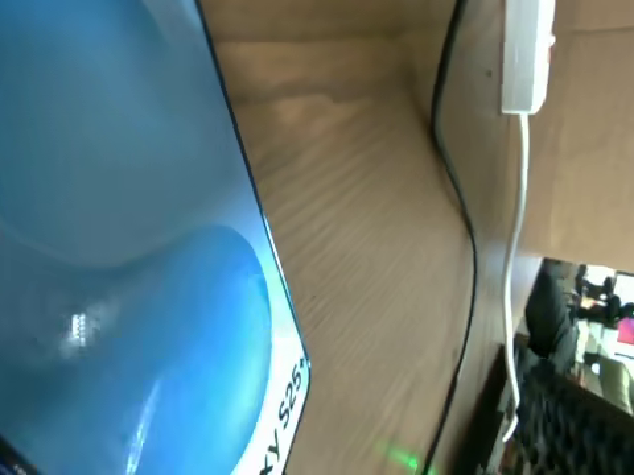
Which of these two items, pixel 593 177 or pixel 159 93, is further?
pixel 593 177

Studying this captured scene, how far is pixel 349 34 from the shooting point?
14.4 centimetres

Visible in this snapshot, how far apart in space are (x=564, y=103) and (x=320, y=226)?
74.0 centimetres

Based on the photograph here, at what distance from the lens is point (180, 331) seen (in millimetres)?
91

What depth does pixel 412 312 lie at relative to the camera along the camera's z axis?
0.24m

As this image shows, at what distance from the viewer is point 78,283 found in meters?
0.07

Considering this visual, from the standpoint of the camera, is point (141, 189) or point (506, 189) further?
point (506, 189)

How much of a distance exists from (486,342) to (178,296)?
42.2cm

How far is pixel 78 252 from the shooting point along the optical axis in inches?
2.86

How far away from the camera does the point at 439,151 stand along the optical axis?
23.4 centimetres

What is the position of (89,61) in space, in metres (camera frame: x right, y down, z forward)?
(-0.038, -0.030, 0.073)

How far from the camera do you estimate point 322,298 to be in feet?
0.52

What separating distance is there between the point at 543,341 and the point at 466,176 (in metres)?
2.04

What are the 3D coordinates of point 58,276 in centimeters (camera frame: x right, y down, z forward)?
(-4.1, 0.6, 7.0)

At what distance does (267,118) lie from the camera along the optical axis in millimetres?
118

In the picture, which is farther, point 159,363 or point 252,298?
point 252,298

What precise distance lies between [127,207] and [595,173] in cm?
84.4
